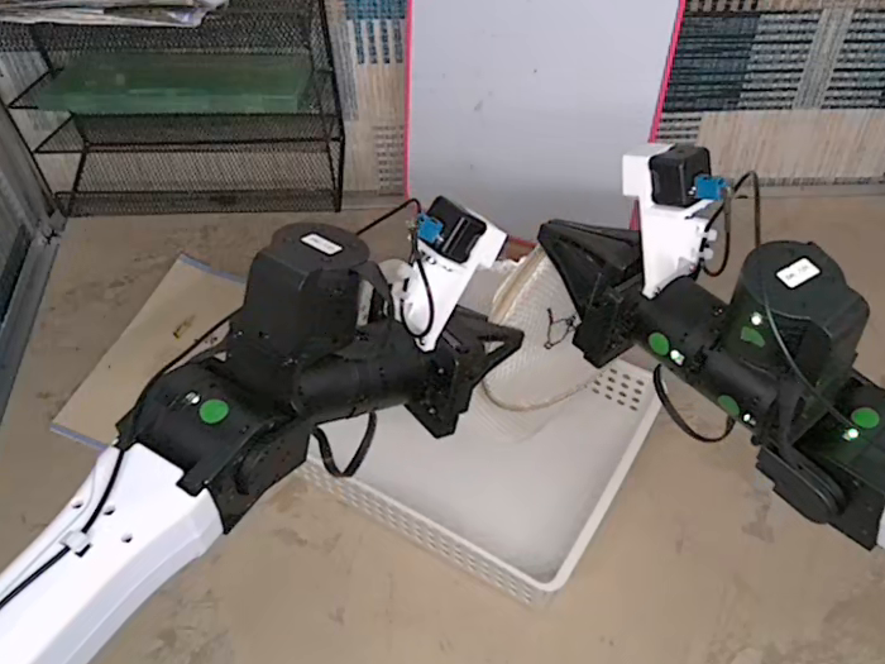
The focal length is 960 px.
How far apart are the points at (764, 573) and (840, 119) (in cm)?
58.3
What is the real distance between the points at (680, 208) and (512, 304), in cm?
15.5
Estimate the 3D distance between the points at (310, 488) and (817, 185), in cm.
77.4
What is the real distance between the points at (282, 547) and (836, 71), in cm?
82.6
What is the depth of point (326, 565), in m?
0.926
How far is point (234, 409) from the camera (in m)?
0.518
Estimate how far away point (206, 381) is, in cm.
53.5
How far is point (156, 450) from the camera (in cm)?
49.6
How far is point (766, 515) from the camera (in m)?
0.954
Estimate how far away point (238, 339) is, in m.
0.549
